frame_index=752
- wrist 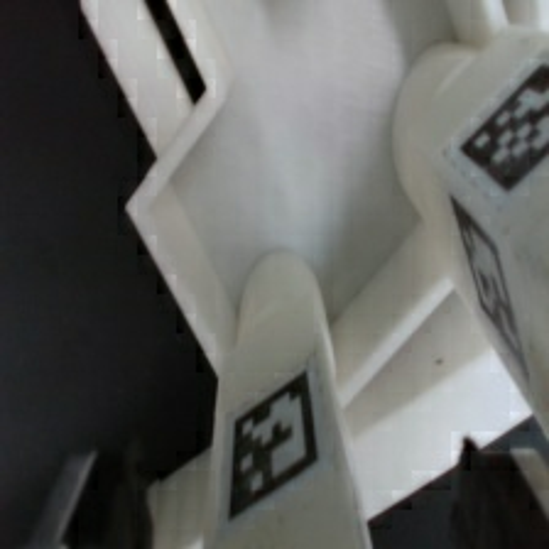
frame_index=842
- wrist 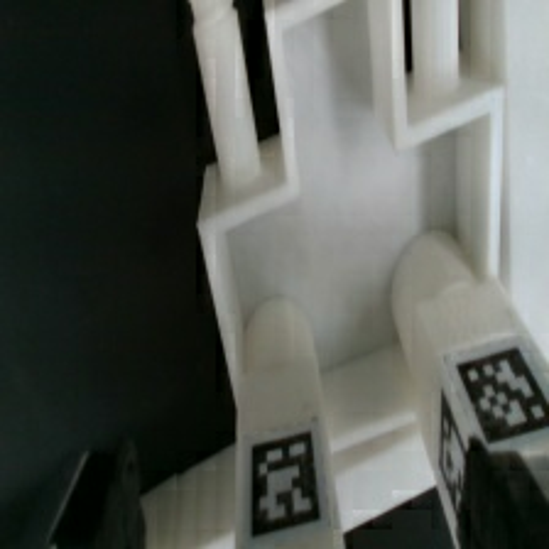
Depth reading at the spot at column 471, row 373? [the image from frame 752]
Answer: Approximately 12.5cm.
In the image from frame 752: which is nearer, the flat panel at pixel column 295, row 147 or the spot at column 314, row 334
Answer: The spot at column 314, row 334 is in front.
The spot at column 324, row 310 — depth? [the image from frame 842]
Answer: Roughly 16.9cm.
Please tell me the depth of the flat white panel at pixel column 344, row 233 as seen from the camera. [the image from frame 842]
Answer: 15.9cm or so.
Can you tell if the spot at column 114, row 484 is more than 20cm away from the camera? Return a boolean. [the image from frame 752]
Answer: false
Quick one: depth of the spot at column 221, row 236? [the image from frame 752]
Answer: The spot at column 221, row 236 sits about 14.0cm away.
